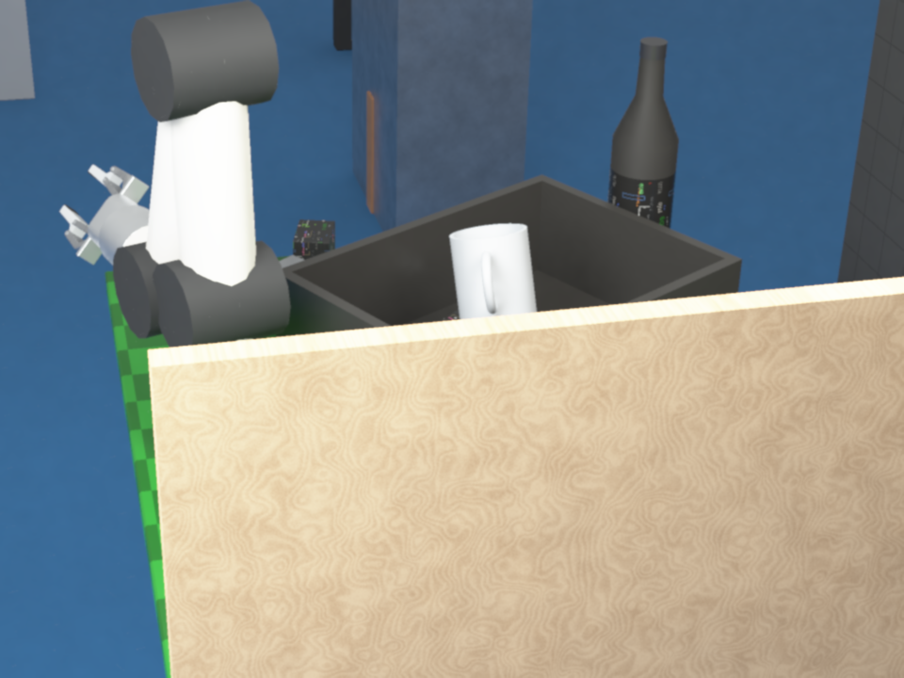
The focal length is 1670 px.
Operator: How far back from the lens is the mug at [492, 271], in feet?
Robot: I'd say 5.6 ft.
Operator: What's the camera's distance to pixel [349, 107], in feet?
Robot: About 15.4 ft from the camera.
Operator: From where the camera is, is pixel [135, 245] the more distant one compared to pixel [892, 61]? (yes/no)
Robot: No
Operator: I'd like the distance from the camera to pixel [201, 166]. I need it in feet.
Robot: Somewhere near 5.0 ft.
